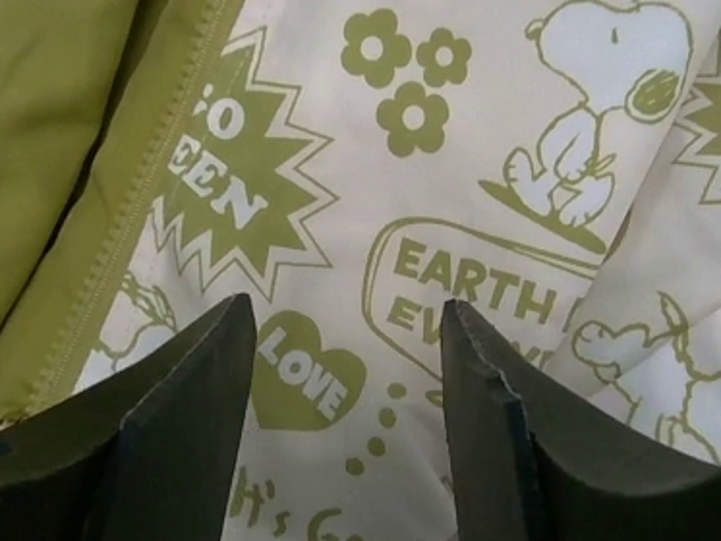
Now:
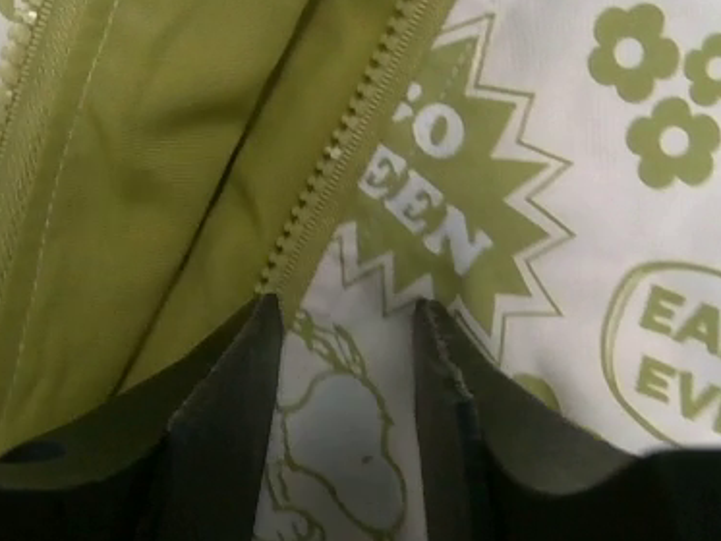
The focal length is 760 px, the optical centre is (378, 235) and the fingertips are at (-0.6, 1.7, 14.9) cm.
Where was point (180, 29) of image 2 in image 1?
[27, 54]
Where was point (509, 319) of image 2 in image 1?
[281, 267]
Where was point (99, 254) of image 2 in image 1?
out of view
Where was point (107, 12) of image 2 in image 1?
out of view
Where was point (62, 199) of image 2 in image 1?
out of view
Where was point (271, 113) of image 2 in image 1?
[117, 120]
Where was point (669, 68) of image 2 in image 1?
[405, 58]
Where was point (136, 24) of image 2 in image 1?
out of view
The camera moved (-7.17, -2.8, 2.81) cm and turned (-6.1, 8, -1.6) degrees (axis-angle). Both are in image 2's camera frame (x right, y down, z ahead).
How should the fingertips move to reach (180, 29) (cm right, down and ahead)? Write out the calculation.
Match in image 1: (27, 54)
Lens distortion: small
Corrected for the turn = (27, 54) rotated by (6.1, -8, 1.6) degrees = (-120, -66)
Disparity in x = -120 − 180 = -300 px
Pixels from centre = -120 − 378 = -498 px
Depth = (focal length × move right − pixels from centre × move ahead) ÷ disparity = (760 × (-7.17) − (-498) × 2.81) ÷ (-300) = (-5449.2 − (-1399.38)) ÷ (-300) = -4049.82 ÷ (-300) = 13.5 cm
Right of the camera = (x − centre x) × depth ÷ focal length = (180 − 378) × 13.5 ÷ 760 = -3.5 cm
Down from the camera = (y − centre y) × depth ÷ focal length = (29 − 235) × 13.5 ÷ 760 = -3.7 cm
Offset = (right, down, depth) − fingertips = (-3.5, -3.7, 13.5) − (-0.6, 1.7, 14.9) = (-2.9, -5.4, -1.4) cm
Between the fingers? no
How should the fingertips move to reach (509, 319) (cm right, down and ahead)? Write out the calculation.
Match in image 1: (281, 267)
Lens distortion: small
Corrected for the turn = (281, 267) rotated by (6.1, -8, 1.6) degrees = (170, 181)
Disparity in x = 170 − 509 = -339 px
Pixels from centre = 170 − 378 = -208 px
Depth = (focal length × move right − pixels from centre × move ahead) ÷ disparity = (760 × (-7.17) − (-208) × 2.81) ÷ (-339) = (-5449.2 − (-584.48)) ÷ (-339) = -4864.72 ÷ (-339) = 14.4 cm
Right of the camera = (x − centre x) × depth ÷ focal length = (509 − 378) × 14.4 ÷ 760 = 2.5 cm
Down from the camera = (y − centre y) × depth ÷ focal length = (319 − 235) × 14.4 ÷ 760 = 1.6 cm
Offset = (right, down, depth) − fingertips = (2.5, 1.6, 14.4) − (-0.6, 1.7, 14.9) = (3.1, -0.1, -0.5) cm
Between the fingers? maybe
